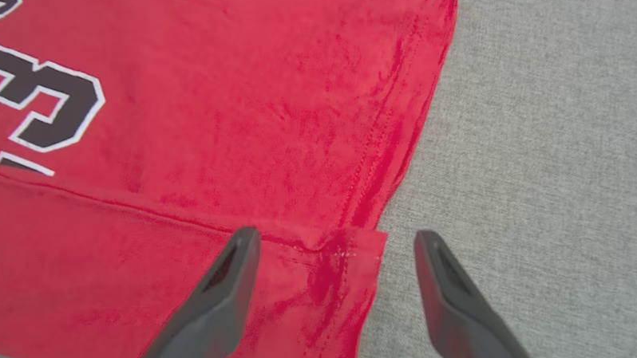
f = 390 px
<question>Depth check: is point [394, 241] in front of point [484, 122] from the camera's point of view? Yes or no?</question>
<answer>yes</answer>
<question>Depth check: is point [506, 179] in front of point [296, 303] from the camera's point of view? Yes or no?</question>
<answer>no</answer>
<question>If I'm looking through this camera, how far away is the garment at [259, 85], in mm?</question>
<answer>183</answer>
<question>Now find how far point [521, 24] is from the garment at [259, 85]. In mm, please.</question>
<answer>139</answer>
